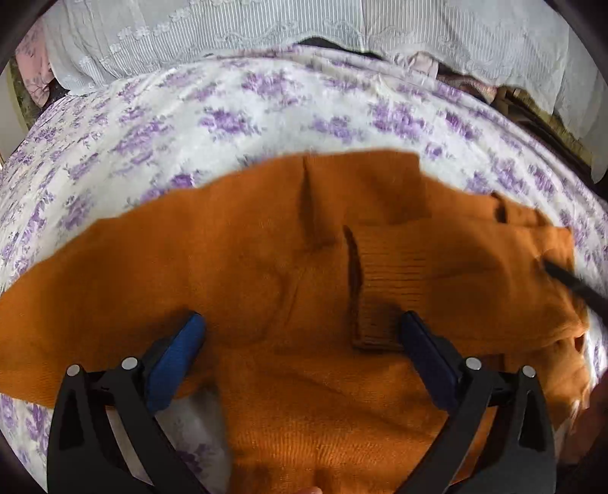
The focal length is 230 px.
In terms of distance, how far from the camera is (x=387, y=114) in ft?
0.696

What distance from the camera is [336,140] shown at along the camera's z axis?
185 millimetres

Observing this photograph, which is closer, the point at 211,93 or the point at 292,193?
the point at 292,193

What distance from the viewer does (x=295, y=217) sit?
0.126 metres

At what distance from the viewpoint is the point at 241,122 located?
0.604ft

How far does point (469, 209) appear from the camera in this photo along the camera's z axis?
13.8 centimetres

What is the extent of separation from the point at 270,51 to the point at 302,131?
0.868 ft

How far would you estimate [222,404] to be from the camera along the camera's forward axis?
0.219ft

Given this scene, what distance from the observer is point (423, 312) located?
96 millimetres

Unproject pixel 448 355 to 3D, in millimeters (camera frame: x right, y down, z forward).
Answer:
(54, 38, 66)

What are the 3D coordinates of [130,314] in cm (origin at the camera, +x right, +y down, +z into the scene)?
(-8.2, 3.1, 8.7)

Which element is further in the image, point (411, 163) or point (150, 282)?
point (411, 163)

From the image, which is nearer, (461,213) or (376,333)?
(376,333)

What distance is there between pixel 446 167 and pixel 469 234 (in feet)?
0.339

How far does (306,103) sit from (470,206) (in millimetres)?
185

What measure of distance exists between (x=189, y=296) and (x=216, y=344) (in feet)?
0.085

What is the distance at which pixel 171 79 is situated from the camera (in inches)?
9.39

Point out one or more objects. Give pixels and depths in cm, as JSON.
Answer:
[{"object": "orange knit sweater", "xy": [265, 258], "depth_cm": 11.3}]
